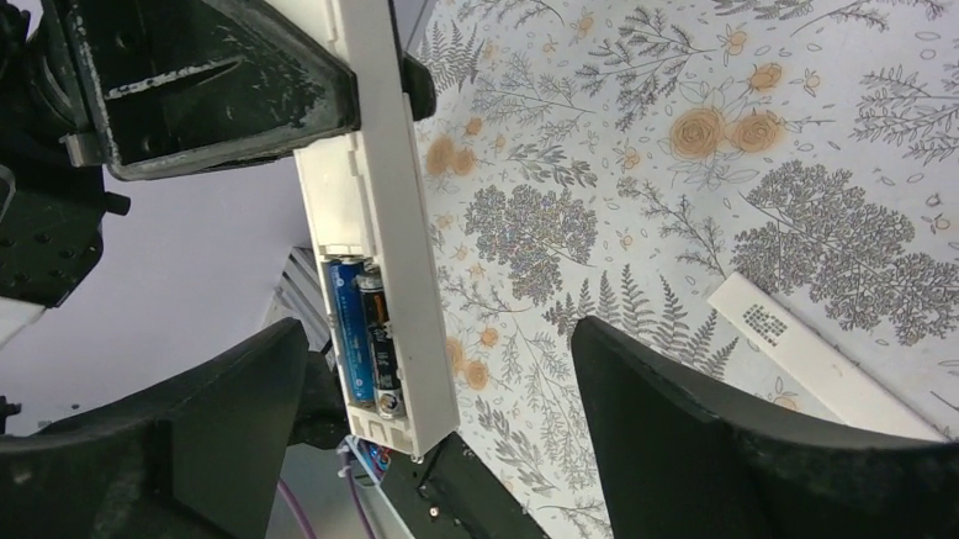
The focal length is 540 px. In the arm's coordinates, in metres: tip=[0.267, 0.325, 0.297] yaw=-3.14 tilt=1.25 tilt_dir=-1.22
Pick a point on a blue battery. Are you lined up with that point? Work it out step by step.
Blue battery: pixel (343, 268)
Where the gripper would land if lowered straight down: (438, 326)
Error right in the image ≈ -0.014 m
Error up in the image ≈ 0.015 m
Image right, in the arm's axes = (cos(yaw), sin(yaw)) = (cos(-3.14), sin(-3.14)) = (-1.000, -0.002)
Image up, in the arm's axes = (-sin(yaw), cos(yaw)) = (0.002, -1.000)
Move = error right * image right + error up * image up = -0.014 * (-1.000, -0.002) + 0.015 * (0.002, -1.000) = (0.014, -0.015) m
Target = tip + move = (0.267, 0.325) + (0.014, -0.015) = (0.281, 0.310) m
Distance to move = sqrt(0.014^2 + (-0.015)^2) = 0.021 m
Lined up (within 0.02 m)? 0.021 >= 0.02, so no
